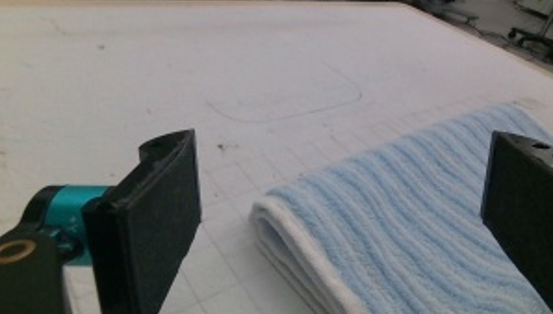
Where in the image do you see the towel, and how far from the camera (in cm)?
(427, 220), 22.2 cm

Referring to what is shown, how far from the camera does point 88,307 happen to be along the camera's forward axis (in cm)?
15.6

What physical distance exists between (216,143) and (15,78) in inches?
5.55

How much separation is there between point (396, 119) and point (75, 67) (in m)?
0.249

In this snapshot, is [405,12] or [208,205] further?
[405,12]

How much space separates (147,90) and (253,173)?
4.35 inches

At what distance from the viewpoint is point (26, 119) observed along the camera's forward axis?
0.791 feet

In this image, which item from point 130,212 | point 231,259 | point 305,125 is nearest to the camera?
point 130,212

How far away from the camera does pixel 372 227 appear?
0.656 feet

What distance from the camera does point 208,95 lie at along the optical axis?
30.2 cm

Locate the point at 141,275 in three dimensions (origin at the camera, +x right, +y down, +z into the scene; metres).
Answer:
(-0.023, 0.021, 0.073)

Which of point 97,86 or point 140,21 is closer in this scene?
point 97,86

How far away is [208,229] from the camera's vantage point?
200 millimetres

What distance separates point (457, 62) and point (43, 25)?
1.459ft

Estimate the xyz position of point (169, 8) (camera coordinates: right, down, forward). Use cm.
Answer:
(-11.4, -16.0, 43.3)

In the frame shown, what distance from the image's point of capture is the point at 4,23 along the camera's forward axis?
33.3 centimetres

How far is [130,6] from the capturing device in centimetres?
41.5

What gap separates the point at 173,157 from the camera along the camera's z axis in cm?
8.7
